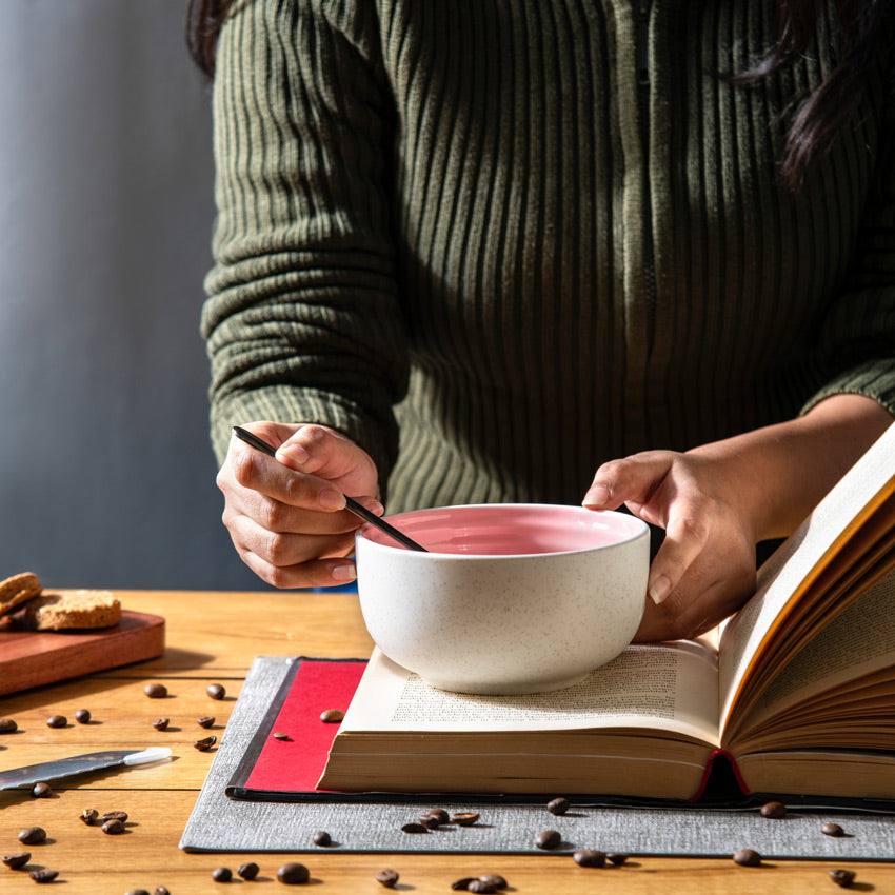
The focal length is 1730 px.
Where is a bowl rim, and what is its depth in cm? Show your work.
Pixel: (498, 556)
Opposite edges: (355, 539), (648, 529)
Size in pixels = sqrt((648 - 355)^2 + (539 - 529)^2) = 293 px
Real size ≈ 13.4 cm
Depth = focal length * real size / size in pixels = 1730 * 13.4 / 293 = 79.1 cm
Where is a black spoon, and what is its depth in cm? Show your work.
Pixel: (349, 501)
Opposite edges: (233, 428), (426, 552)
Size in pixels = sqrt((426 - 233)^2 + (552 - 428)^2) = 229 px
Real size ≈ 11.3 cm
Depth = focal length * real size / size in pixels = 1730 * 11.3 / 229 = 85.4 cm
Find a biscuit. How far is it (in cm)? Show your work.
Pixel: (72, 611)
Opposite edges: (21, 615), (120, 607)
Size in pixels = sqrt((120 - 21)^2 + (615 - 607)^2) = 99 px
Real size ≈ 5.5 cm
Depth = focal length * real size / size in pixels = 1730 * 5.5 / 99 = 96.1 cm
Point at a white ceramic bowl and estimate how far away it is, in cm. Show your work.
Pixel: (504, 594)
Opposite edges: (361, 600), (645, 585)
Size in pixels = sqrt((645 - 361)^2 + (600 - 585)^2) = 284 px
Real size ≈ 12.6 cm
Depth = focal length * real size / size in pixels = 1730 * 12.6 / 284 = 76.8 cm
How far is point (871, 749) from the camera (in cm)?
74.3
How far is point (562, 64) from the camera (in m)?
1.101
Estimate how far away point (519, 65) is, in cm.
110.4
